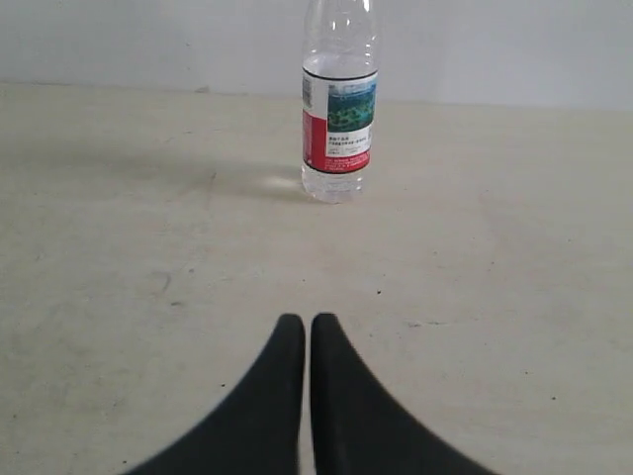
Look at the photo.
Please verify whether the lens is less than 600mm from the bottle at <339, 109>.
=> Yep.
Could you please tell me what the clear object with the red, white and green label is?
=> It is a plastic bottle.
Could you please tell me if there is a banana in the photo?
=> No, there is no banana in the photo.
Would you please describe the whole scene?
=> A clear plastic bottle with a red, white and green label stands on a worn, pale beige surface in front of a light wall. The dark tips of a gripper reach in from the bottom of the view. The rest of the surface is empty apart from some small marks and scuffs.
